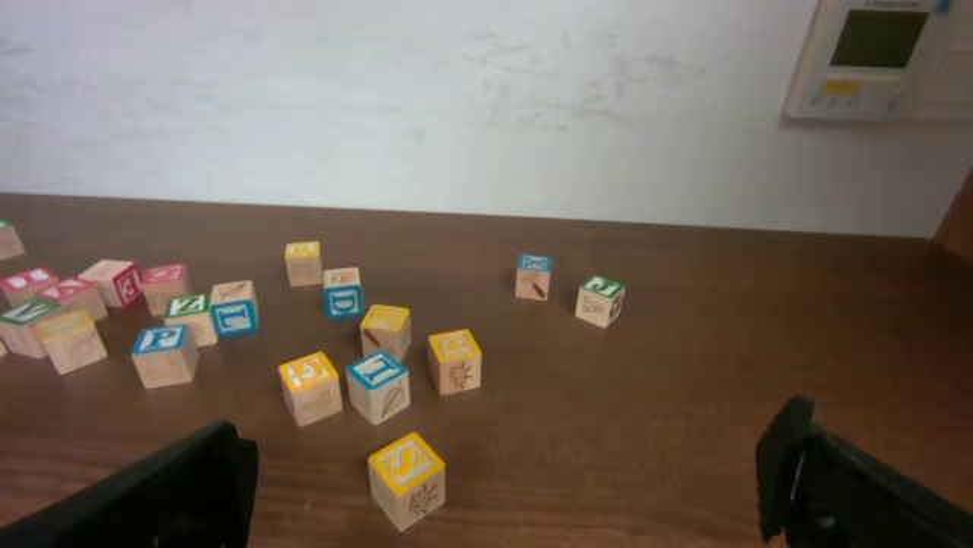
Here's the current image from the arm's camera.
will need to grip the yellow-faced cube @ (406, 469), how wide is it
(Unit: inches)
1.6 in
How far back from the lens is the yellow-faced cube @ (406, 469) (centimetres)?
25.5 cm
